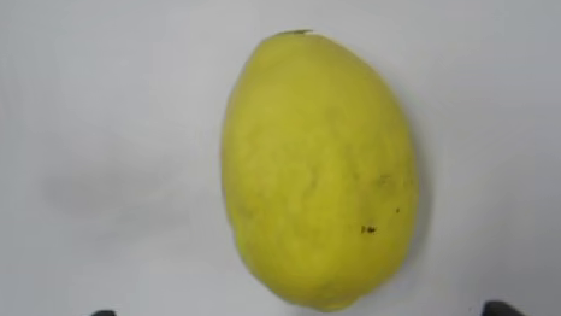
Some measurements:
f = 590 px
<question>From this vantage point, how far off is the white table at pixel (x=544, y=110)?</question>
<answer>209 mm.</answer>
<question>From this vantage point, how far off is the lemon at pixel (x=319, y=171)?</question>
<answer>158 mm.</answer>
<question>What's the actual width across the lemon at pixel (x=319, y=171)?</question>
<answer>58 mm.</answer>
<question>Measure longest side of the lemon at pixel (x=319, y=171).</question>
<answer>82 mm.</answer>
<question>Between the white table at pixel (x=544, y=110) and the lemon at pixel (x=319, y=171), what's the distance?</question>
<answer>99 mm.</answer>
